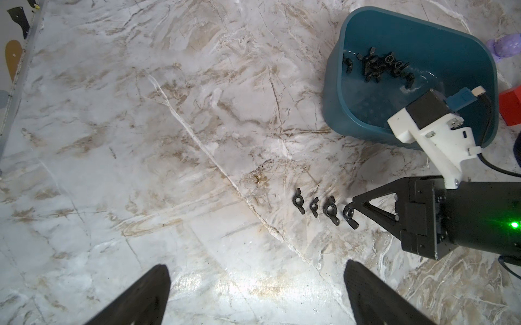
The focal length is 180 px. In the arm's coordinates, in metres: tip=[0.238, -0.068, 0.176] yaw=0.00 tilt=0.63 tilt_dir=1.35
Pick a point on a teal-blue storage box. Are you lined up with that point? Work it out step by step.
Teal-blue storage box: pixel (330, 106)
Going straight down, the gripper lands at: (239, 225)
Error right in the image: about 0.125 m
Error up in the image: about 0.155 m
Image right, in the arm's axes = (cos(yaw), sin(yaw)) = (cos(0.00), sin(0.00)) = (1.000, 0.000)
Image up, in the arm's axes = (-sin(yaw), cos(yaw)) = (0.000, 1.000)
Move = error right * image right + error up * image up = 0.125 * (1.000, 0.000) + 0.155 * (0.000, 1.000) = (0.125, 0.155) m
Goal = tip + move = (0.238, -0.068) + (0.125, 0.155) = (0.363, 0.087) m
Distance to move = sqrt(0.125^2 + 0.155^2) = 0.199 m
Lined up (within 0.02 m)? 0.199 >= 0.02, so no
